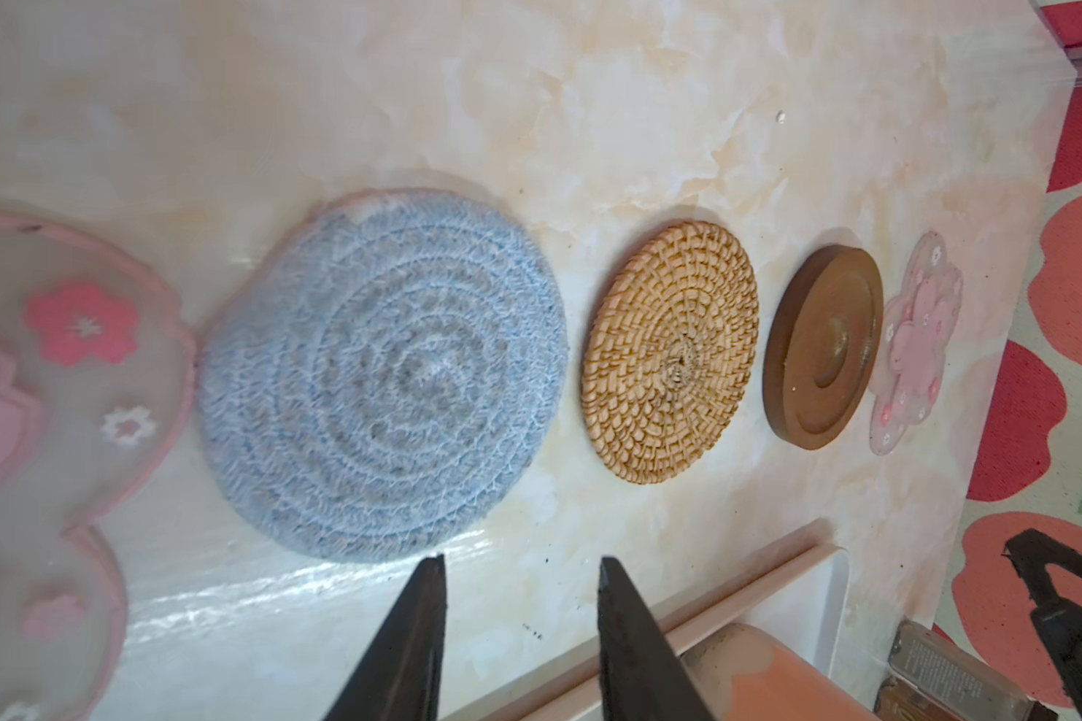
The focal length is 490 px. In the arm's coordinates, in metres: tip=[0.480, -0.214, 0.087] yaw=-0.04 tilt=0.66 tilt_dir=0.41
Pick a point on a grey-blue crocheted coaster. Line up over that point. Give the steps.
Grey-blue crocheted coaster: at (381, 362)
Spot straight below the gripper: (402, 447)
Error right in the picture: about -0.004 m
Error up in the picture: about 0.026 m
Picture right, in the arm's axes = (cos(yaw), sin(yaw)) = (cos(-0.04), sin(-0.04)) = (0.999, -0.040)
Picture up, in the arm's axes = (-sin(yaw), cos(yaw)) = (0.040, 0.999)
Move = error right * picture right + error up * picture up = -0.004 * (0.999, -0.040) + 0.026 * (0.040, 0.999) = (-0.003, 0.026) m
New position = tip + move = (0.480, -0.214) + (-0.003, 0.026) = (0.477, -0.188) m
Distance to move = sqrt((-0.003)^2 + 0.026^2) = 0.026 m
Lined up before the move (within 0.02 m)? 0.026 >= 0.02, so no
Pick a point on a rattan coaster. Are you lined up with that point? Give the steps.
Rattan coaster: at (673, 338)
Spot straight below the gripper: (402, 447)
Error right in the picture: about 0.119 m
Error up in the picture: about 0.014 m
Picture right, in the arm's axes = (cos(yaw), sin(yaw)) = (cos(-0.04), sin(-0.04)) = (0.999, -0.040)
Picture up, in the arm's axes = (-sin(yaw), cos(yaw)) = (0.040, 0.999)
Move = error right * picture right + error up * picture up = 0.119 * (0.999, -0.040) + 0.014 * (0.040, 0.999) = (0.119, 0.009) m
New position = tip + move = (0.480, -0.214) + (0.119, 0.009) = (0.599, -0.205) m
Distance to move = sqrt(0.119^2 + 0.009^2) = 0.119 m
Lined up (within 0.02 m)? 0.119 >= 0.02, so no
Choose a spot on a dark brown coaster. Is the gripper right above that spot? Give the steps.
Dark brown coaster: at (824, 335)
Spot straight below the gripper: (402, 447)
Error right in the picture: about 0.242 m
Error up in the picture: about -0.003 m
Picture right, in the arm's axes = (cos(yaw), sin(yaw)) = (cos(-0.04), sin(-0.04)) = (0.999, -0.040)
Picture up, in the arm's axes = (-sin(yaw), cos(yaw)) = (0.040, 0.999)
Move = error right * picture right + error up * picture up = 0.242 * (0.999, -0.040) + (-0.003) * (0.040, 0.999) = (0.242, -0.013) m
New position = tip + move = (0.480, -0.214) + (0.242, -0.013) = (0.722, -0.227) m
Distance to move = sqrt(0.242^2 + (-0.013)^2) = 0.242 m
Lined up (within 0.02 m)? 0.242 >= 0.02, so no
